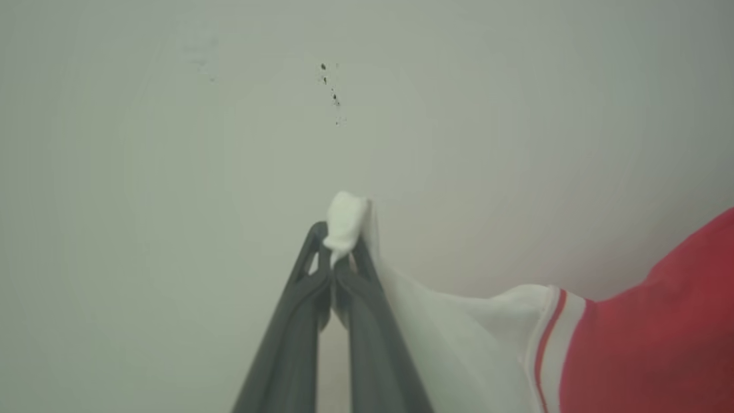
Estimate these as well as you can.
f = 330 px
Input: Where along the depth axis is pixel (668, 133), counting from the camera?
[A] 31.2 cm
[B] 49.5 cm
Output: A
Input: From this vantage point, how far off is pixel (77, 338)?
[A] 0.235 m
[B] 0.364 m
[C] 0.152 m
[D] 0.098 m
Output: A
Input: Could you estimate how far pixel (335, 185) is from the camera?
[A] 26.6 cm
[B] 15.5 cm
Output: A
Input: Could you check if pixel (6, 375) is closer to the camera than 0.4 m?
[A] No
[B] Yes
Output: B
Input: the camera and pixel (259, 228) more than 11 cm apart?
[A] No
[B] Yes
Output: B
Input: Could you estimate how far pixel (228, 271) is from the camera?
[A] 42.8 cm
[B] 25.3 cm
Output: B
